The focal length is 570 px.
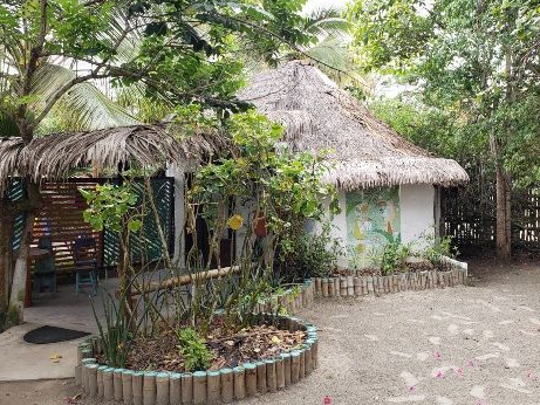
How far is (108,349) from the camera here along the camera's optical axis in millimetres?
4331

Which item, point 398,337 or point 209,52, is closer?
point 209,52

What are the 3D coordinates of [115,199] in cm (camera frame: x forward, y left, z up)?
(405, 110, 2)

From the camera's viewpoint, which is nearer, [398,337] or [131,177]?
[131,177]

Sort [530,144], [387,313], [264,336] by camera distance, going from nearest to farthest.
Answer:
[264,336] → [387,313] → [530,144]

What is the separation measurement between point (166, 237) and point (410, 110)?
6171mm

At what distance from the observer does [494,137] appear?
981 centimetres

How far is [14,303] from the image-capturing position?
6082mm

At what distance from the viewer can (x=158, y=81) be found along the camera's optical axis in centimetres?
595

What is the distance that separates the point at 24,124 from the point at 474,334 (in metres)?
5.16

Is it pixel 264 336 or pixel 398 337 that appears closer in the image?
pixel 264 336

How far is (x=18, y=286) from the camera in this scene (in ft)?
19.9

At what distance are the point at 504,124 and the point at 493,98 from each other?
0.43 meters

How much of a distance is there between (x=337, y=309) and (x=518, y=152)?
380 centimetres

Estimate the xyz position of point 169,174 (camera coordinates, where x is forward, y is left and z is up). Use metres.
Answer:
(10.16, 1.80, 0.49)

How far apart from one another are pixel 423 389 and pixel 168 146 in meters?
3.02

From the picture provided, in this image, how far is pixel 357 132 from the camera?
31.4 feet

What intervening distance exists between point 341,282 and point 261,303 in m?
2.20

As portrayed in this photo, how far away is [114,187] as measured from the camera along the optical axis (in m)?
4.44

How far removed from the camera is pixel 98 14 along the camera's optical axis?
18.2ft

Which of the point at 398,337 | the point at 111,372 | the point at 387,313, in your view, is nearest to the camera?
the point at 111,372

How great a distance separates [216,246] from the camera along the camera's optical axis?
191 inches

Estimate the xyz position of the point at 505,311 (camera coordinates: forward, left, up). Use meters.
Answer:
(6.92, -2.84, -1.32)
